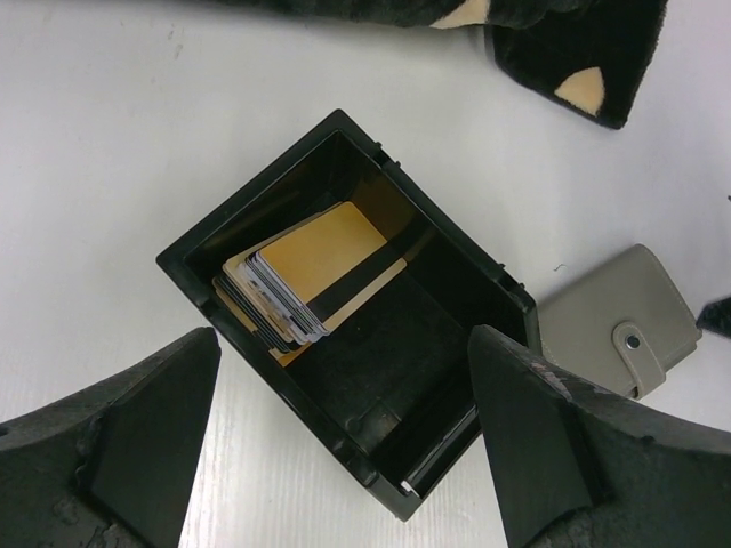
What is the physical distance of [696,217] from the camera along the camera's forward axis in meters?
0.36

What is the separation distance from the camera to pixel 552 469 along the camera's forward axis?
90 millimetres

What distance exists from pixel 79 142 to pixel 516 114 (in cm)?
29.8

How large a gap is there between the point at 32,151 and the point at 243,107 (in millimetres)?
135

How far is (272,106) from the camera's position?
1.087 ft

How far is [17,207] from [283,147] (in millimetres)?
167

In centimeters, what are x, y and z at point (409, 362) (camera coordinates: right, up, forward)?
(2.7, -5.5, 30.7)

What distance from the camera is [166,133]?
1.038 feet

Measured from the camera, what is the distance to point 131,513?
0.09 m

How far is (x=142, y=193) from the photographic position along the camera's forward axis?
30.5 centimetres

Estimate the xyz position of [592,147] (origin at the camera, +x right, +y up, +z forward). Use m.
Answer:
(0.164, 0.092, 0.362)

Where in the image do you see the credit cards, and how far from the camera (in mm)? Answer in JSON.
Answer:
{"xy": [313, 274], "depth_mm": 255}

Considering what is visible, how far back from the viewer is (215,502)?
0.899 ft

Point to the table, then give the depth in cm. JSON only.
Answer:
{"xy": [30, 171], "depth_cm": 29.7}

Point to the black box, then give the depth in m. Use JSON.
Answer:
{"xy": [254, 187], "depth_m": 0.237}

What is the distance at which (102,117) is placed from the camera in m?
0.31

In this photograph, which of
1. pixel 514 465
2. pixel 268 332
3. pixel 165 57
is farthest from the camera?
pixel 165 57

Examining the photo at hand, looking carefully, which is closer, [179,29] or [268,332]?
[268,332]

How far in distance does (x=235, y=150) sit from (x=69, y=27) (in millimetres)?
141

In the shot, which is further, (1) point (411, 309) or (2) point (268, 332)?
(1) point (411, 309)
